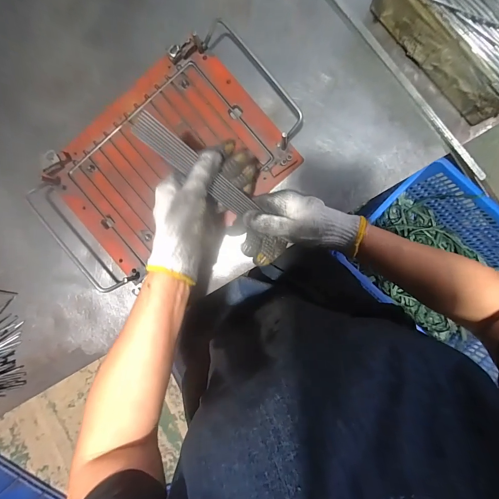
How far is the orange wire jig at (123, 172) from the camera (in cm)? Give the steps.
Edges: (61, 248), (271, 75)
True span ≈ 39.1 cm
Span in the image = √((271 - 61)² + (248 - 75)²) = 272 px
Focal length ≈ 290 px
Depth = focal length × true span / span in the image = 290 × 39.1 / 272 = 41.7 cm
